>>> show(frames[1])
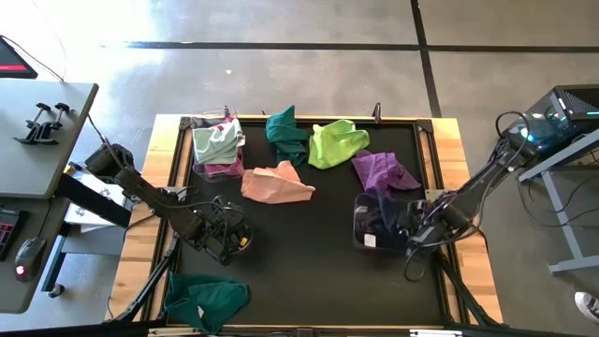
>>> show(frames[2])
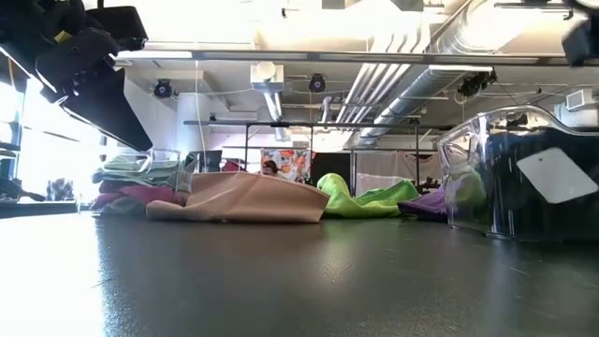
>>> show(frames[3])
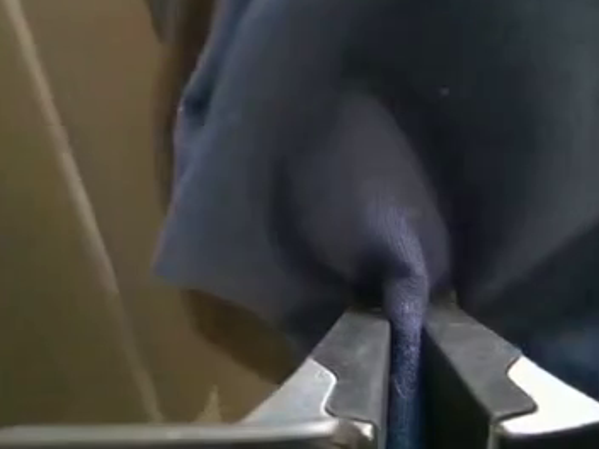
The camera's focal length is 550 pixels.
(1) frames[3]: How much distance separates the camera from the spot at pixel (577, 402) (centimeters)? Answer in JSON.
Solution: {"estimate_cm": 6.0}
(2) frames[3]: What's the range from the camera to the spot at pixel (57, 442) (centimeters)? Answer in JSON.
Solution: {"estimate_cm": 3.7}
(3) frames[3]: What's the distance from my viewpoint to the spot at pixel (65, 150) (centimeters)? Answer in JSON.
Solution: {"estimate_cm": 19.7}
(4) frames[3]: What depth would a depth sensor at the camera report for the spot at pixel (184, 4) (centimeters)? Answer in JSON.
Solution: {"estimate_cm": 17.5}
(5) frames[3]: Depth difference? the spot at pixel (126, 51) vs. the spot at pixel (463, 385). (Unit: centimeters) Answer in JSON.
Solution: {"estimate_cm": 12.1}
